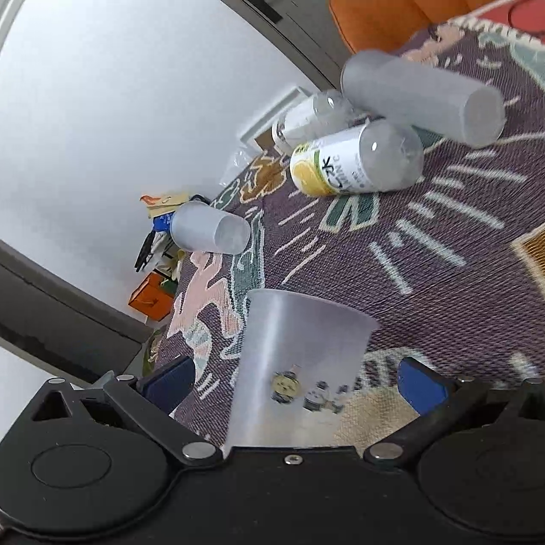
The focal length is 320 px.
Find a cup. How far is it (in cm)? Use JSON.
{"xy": [304, 346], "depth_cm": 16.6}
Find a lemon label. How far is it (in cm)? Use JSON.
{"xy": [328, 164], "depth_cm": 27.1}
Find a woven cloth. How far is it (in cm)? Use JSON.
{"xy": [489, 271], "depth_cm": 17.3}
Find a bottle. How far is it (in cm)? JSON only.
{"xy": [380, 155], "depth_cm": 23.2}
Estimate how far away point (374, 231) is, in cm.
26.7
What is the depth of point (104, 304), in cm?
253.6
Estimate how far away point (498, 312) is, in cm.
15.7
